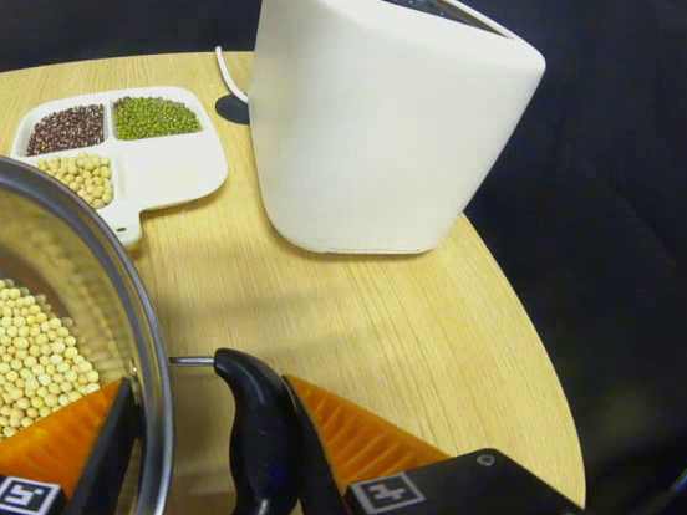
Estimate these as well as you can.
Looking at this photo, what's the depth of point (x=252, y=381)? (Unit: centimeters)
roughly 13.1 centimeters
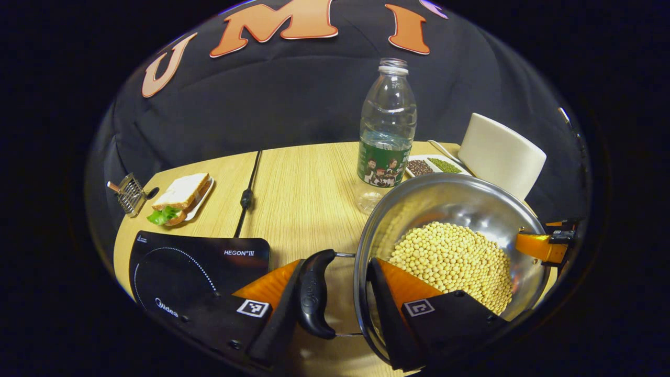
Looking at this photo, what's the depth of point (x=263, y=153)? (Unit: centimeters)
roughly 42.0 centimeters
